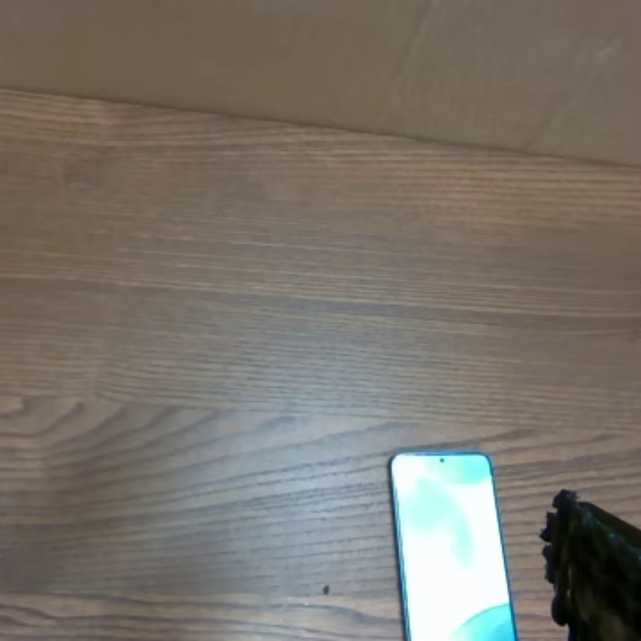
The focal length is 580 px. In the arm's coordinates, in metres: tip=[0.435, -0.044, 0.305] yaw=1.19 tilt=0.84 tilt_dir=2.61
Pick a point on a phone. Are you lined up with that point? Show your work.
Phone: at (447, 517)
Spot straight below the gripper: (200, 539)
Gap right in the image ≈ 0.170 m
Gap up in the image ≈ 0.016 m
Image right, in the arm's axes = (cos(yaw), sin(yaw)) = (cos(1.19), sin(1.19)) = (0.372, 0.928)
Image up, in the arm's axes = (-sin(yaw), cos(yaw)) = (-0.928, 0.372)
Move = gap right · image right + gap up · image up = 0.170 · (0.372, 0.928) + 0.016 · (-0.928, 0.372) = (0.048, 0.164) m
Target = tip + move = (0.435, -0.044) + (0.048, 0.164) = (0.483, 0.120) m
Distance to move = √(0.048² + 0.164²) = 0.171 m
Lined up (within 0.02 m)? 0.171 ≥ 0.02, so no
